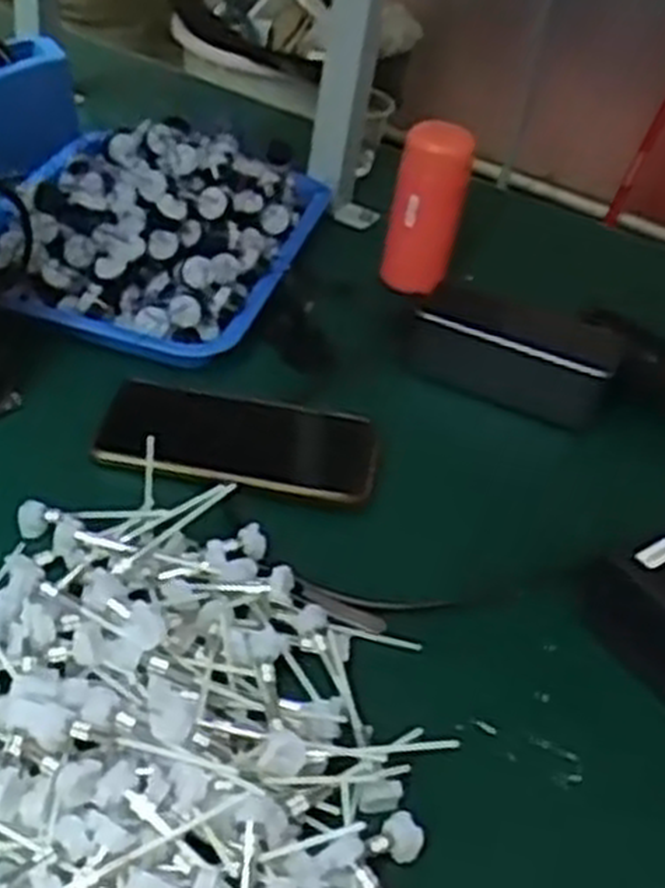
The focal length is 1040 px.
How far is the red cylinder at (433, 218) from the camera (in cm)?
75.5
